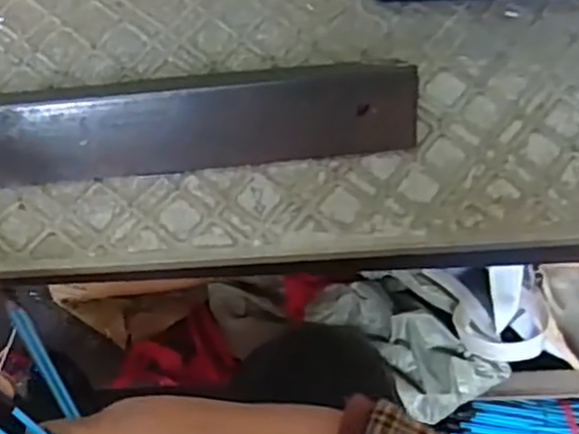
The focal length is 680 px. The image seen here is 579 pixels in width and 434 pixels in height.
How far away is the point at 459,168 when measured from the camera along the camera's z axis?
327 mm

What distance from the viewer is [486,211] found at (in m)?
0.320

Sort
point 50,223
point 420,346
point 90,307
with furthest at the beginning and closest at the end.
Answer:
point 90,307, point 420,346, point 50,223

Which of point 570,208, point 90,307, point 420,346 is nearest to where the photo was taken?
point 570,208

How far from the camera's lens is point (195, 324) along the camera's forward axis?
1.011 metres

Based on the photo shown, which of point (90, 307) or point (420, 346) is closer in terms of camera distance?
point (420, 346)

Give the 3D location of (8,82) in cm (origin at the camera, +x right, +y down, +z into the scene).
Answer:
(-13.5, -6.5, 31.5)

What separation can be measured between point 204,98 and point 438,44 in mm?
122

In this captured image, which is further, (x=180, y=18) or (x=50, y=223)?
(x=180, y=18)

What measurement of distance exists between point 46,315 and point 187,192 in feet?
2.636

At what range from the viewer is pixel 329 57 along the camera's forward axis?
342 millimetres

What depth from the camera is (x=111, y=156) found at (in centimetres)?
30.0

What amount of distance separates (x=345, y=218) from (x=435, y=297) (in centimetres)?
60.7

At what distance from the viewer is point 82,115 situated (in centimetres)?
29.0

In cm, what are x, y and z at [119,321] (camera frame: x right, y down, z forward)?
(-26.2, 16.1, 101.4)

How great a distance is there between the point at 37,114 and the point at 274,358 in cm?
32.1

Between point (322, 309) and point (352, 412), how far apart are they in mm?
694

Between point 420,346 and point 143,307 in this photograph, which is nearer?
point 420,346

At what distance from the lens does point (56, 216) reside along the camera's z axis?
0.292 metres

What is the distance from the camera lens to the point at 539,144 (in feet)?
1.104

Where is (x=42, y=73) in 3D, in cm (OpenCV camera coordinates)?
(-11.9, -6.9, 31.9)

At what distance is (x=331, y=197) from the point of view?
0.314 meters
